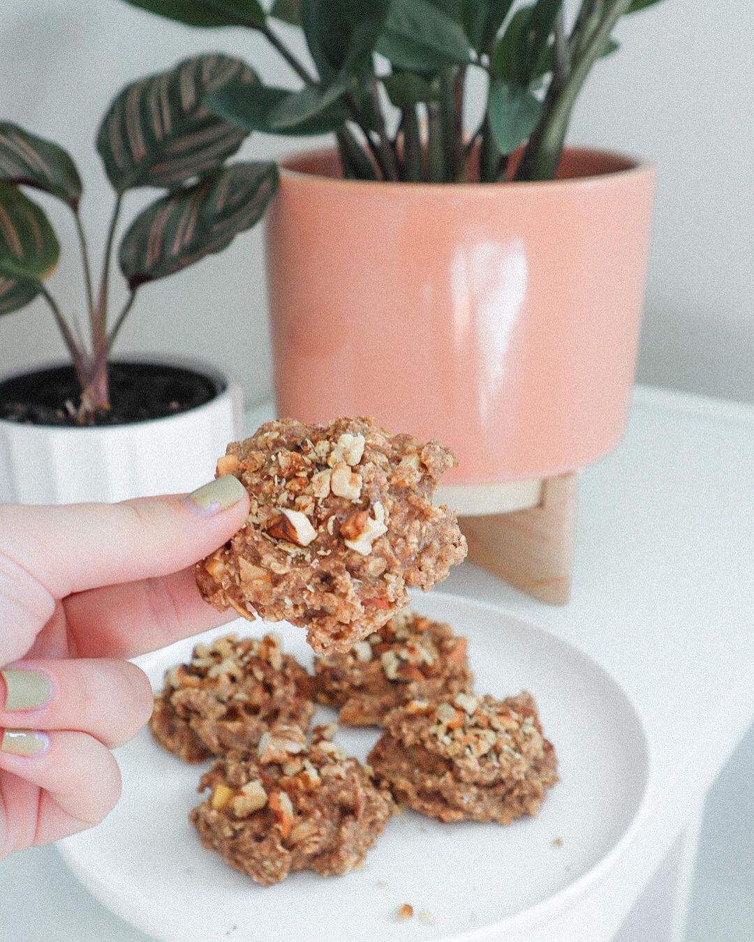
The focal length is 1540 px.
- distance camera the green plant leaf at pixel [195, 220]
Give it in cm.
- 78.2 centimetres
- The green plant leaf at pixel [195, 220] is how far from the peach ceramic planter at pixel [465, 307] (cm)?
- 14.5 centimetres
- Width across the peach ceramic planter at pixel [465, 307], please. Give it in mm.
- 184 millimetres
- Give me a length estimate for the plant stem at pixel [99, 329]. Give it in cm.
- 11.1 centimetres
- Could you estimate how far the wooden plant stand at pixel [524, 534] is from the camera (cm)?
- 82.9 centimetres
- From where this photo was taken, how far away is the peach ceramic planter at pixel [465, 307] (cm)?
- 75.6 centimetres
